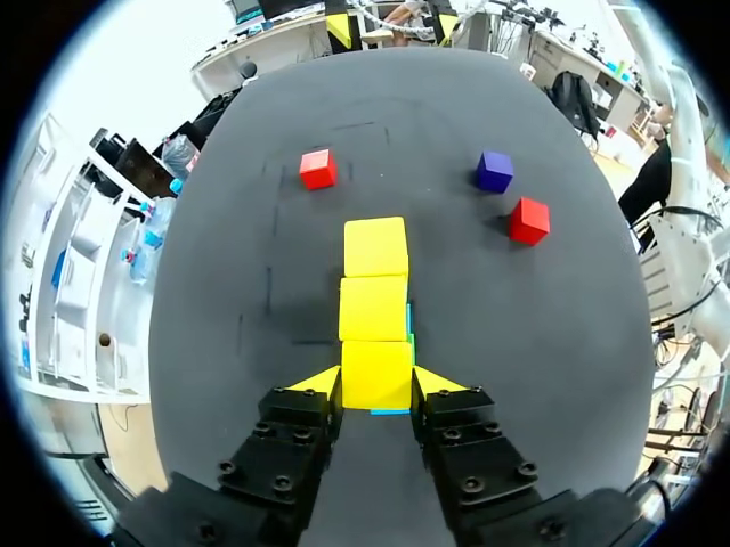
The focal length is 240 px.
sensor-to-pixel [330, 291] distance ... 20.8 cm
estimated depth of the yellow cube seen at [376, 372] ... 10.3 cm
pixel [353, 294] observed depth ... 11.3 cm
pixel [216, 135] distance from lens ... 33.0 cm
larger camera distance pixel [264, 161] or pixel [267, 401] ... Pixel [264, 161]
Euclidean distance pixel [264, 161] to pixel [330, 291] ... 21.6 cm
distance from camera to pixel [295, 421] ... 7.3 cm
